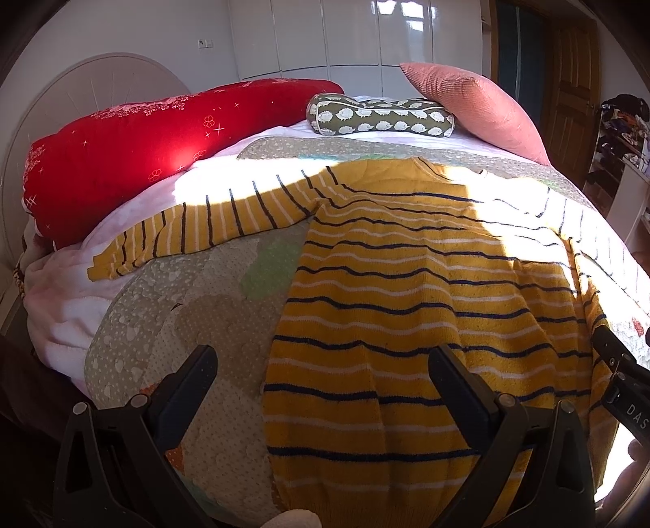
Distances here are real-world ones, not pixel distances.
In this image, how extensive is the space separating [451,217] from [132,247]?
454 millimetres

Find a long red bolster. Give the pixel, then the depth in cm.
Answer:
[155,143], 41.6 cm

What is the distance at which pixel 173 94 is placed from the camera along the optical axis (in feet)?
3.566

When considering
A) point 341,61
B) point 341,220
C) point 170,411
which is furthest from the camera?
point 341,61

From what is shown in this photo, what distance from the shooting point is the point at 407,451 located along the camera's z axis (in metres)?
0.112

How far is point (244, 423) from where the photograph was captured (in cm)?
14.2

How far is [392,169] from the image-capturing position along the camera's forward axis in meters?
0.382

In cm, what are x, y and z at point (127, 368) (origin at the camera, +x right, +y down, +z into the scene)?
(-17.7, 8.6, 16.3)

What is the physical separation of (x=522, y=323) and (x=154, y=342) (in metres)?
0.322

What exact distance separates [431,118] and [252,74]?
197.0cm

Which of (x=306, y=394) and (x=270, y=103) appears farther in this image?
(x=270, y=103)

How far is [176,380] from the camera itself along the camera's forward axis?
73 mm

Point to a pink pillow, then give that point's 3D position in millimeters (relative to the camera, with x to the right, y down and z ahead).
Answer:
(475, 105), at (338, -372, 385)

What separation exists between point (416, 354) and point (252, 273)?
0.175 metres

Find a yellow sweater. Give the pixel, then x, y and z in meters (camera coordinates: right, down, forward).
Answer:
[406,292], at (0.072, 0.016, 0.206)

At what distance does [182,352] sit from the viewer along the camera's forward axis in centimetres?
17.9

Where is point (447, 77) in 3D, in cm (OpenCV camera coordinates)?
(31.8, -50.2, 43.3)

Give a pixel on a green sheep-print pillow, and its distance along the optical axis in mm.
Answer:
[382, 116], 530 mm

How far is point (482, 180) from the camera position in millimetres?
325

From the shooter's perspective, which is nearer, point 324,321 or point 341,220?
point 324,321

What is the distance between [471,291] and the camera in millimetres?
201
